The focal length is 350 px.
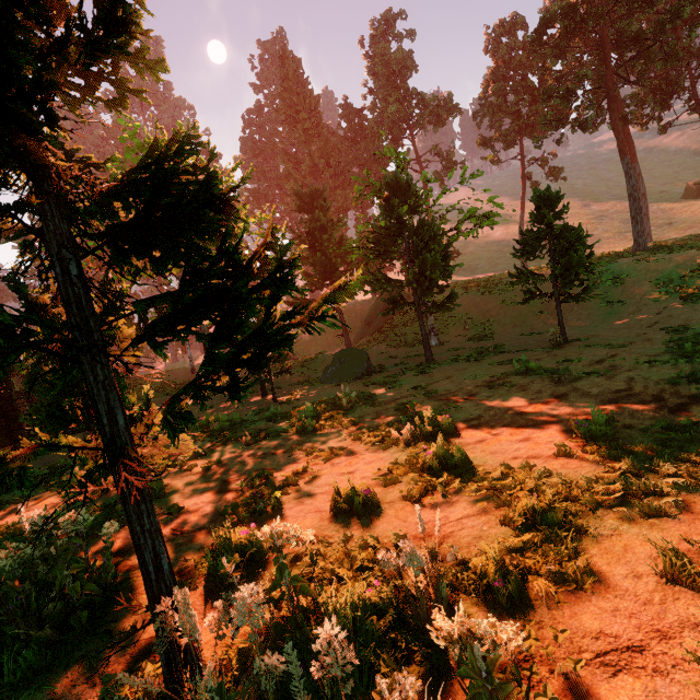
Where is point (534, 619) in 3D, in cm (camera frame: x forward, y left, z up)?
(259, -137, -200)

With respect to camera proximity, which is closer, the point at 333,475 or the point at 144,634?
the point at 144,634

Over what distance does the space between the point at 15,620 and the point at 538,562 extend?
5.03 m

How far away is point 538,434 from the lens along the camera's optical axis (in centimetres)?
589

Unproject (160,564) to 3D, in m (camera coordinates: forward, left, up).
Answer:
(2.51, 1.36, -1.54)

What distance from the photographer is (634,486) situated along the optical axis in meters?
3.74

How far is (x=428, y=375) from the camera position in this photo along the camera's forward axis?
527 inches

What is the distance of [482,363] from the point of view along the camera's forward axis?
13375 mm

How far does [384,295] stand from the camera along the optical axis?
3162cm

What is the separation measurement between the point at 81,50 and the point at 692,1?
107 ft

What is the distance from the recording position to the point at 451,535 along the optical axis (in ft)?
12.5

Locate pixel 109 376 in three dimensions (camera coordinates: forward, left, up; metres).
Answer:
(2.46, 1.68, -0.19)

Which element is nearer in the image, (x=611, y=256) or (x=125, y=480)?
(x=125, y=480)

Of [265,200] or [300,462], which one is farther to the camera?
[265,200]

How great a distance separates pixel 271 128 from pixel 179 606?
62348 mm

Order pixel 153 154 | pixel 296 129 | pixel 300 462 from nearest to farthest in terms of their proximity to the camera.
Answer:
pixel 153 154 → pixel 300 462 → pixel 296 129

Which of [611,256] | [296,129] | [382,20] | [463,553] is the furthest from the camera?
[296,129]

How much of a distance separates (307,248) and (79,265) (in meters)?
25.0

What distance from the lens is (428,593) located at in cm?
291

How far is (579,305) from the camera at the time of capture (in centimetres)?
1995

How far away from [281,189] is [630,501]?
166 feet

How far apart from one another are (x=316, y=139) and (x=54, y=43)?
4923 cm

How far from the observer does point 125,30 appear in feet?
6.77
